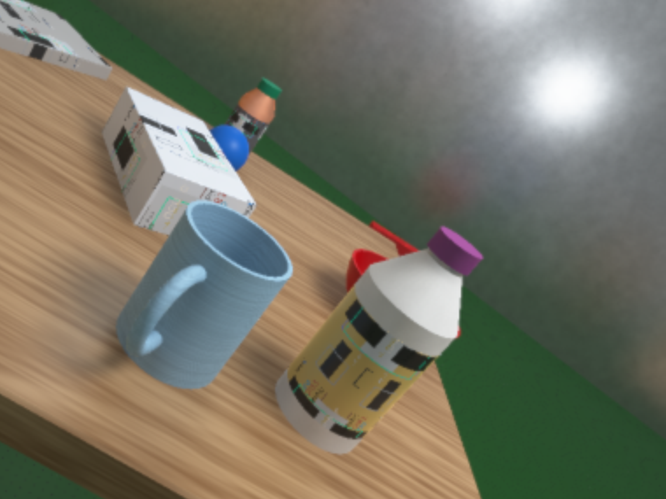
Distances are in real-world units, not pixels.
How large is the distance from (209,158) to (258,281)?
0.805 ft

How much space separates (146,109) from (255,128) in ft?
0.749

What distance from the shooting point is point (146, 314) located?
28.4cm

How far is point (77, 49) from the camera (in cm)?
68.1

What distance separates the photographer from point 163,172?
0.445 meters

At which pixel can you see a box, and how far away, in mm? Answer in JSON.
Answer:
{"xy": [167, 163], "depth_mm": 456}

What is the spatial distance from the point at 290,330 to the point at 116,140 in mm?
242

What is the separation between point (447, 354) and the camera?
2523 millimetres

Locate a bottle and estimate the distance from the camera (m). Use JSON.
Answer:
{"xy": [377, 344], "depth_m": 0.359}

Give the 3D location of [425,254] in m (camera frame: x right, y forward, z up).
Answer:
(0.053, 0.368, -0.003)

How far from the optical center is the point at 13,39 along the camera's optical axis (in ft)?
1.924

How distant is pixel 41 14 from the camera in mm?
706

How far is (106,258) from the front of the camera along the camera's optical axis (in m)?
0.399

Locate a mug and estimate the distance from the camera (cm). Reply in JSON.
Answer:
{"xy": [209, 303], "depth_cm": 31.8}

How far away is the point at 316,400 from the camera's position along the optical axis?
0.377 meters

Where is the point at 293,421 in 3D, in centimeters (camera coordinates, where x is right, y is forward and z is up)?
(-2.6, 38.4, -10.9)
